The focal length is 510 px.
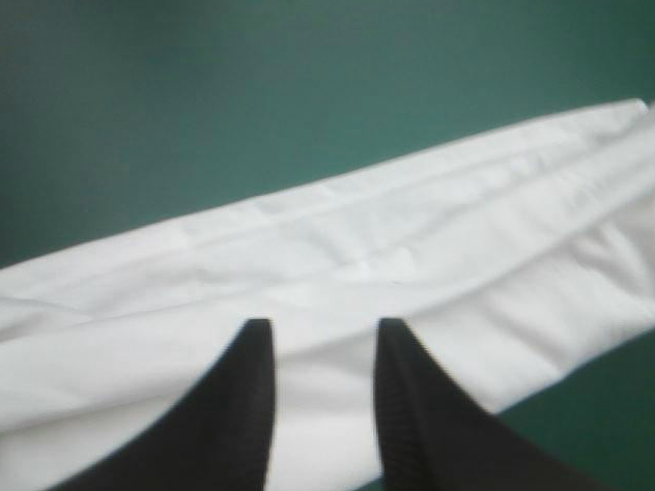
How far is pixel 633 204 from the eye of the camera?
366 mm

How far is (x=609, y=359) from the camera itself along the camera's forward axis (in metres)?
0.35

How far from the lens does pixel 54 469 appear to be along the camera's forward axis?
9.54 inches

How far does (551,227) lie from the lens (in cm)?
34.5

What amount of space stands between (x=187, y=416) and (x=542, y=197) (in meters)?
0.33

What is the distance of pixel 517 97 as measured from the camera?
14.77 inches

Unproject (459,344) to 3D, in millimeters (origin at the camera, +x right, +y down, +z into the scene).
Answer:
(79, 59, 311)

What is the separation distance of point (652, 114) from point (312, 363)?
33.2 centimetres

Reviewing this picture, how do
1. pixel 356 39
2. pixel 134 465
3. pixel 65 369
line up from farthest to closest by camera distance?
pixel 356 39, pixel 65 369, pixel 134 465

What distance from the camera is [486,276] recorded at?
1.068ft

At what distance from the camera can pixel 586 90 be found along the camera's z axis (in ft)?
1.30

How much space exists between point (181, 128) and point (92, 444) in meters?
0.17

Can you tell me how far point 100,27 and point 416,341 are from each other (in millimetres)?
282

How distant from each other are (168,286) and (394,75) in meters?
0.20

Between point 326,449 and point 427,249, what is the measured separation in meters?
0.13

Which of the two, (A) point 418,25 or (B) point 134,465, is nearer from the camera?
(B) point 134,465

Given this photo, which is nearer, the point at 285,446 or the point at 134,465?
the point at 134,465

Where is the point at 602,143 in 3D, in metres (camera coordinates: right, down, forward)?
(0.205, -0.076, 0.383)

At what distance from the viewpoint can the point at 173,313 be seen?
270 millimetres

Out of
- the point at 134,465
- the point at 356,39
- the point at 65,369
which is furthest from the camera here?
the point at 356,39

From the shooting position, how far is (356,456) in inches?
10.92

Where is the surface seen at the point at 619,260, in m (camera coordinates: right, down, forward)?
(0.199, 0.010, 0.356)
